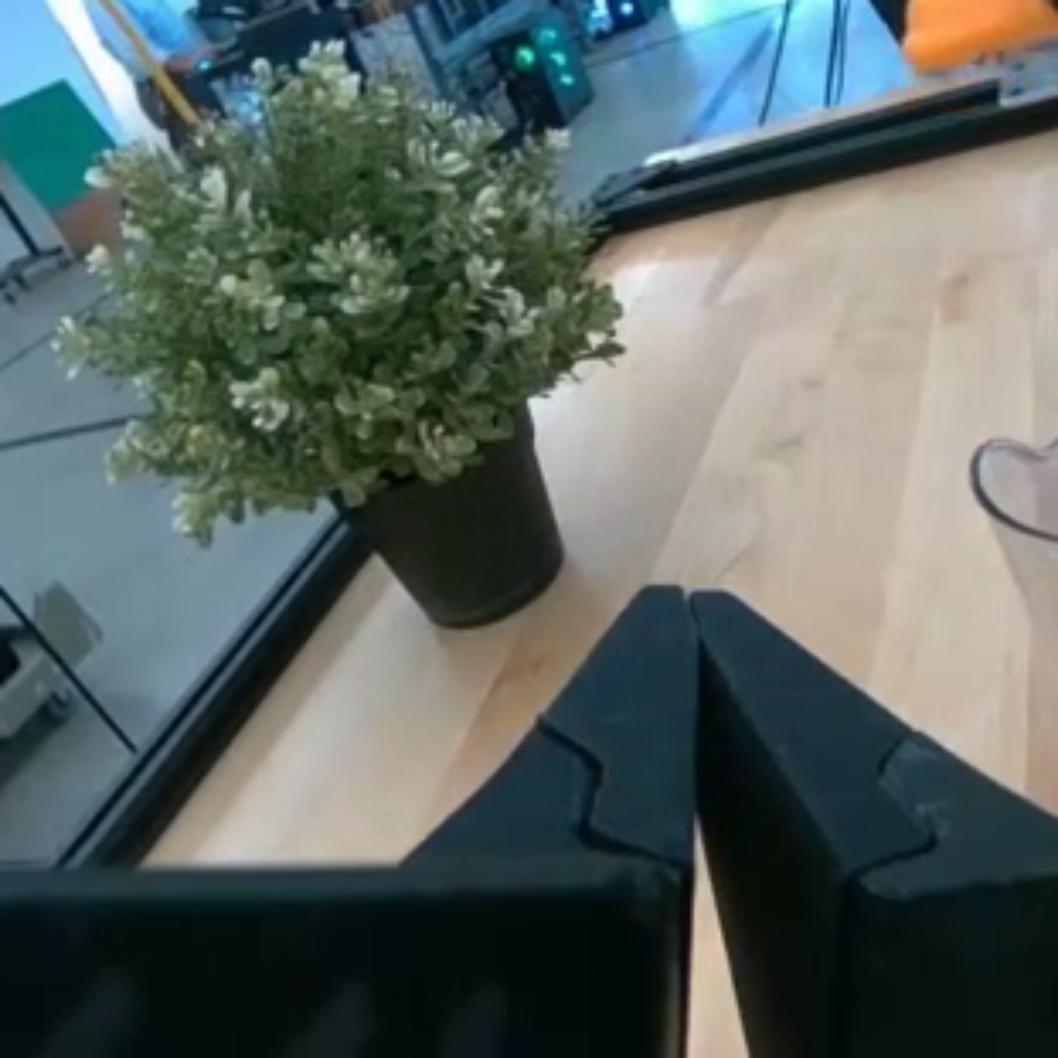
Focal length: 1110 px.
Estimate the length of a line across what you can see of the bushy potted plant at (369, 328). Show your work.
Physical size ≈ 15.3 cm
Opposite edges: (123, 244), (548, 390)
Size in the image = √((548 - 123)² + (390 - 244)²) = 449 px
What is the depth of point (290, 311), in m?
0.328
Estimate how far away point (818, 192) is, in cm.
73.6
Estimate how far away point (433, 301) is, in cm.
34.9
